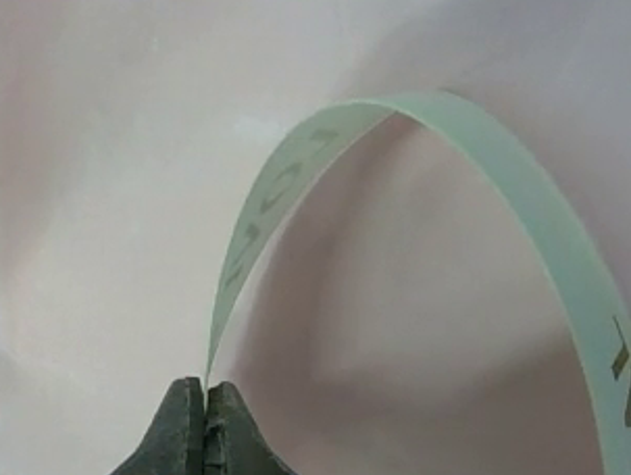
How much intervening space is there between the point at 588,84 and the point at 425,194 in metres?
0.030

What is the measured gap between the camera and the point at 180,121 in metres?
0.163

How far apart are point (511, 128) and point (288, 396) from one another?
0.062 metres

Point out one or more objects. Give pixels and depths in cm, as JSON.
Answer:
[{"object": "paper", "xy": [76, 76], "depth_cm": 17.0}, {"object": "ribbon", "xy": [490, 157], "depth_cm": 12.9}]

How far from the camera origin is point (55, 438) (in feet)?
0.569

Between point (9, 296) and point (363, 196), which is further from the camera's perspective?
point (9, 296)

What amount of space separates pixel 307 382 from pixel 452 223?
39mm

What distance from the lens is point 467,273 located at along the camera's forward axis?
143 millimetres

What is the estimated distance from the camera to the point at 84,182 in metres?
0.170

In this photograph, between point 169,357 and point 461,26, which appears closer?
point 461,26

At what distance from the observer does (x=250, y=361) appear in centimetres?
15.5

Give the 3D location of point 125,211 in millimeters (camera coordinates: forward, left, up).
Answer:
(167, 39, 5)

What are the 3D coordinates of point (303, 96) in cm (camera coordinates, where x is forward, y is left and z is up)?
(15.3, 0.3, 2.6)

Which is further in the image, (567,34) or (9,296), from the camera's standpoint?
(9,296)

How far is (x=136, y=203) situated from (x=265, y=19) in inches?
1.74

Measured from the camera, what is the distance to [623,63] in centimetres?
13.3

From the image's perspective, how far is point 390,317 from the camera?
0.481ft

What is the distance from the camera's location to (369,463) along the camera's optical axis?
0.149m
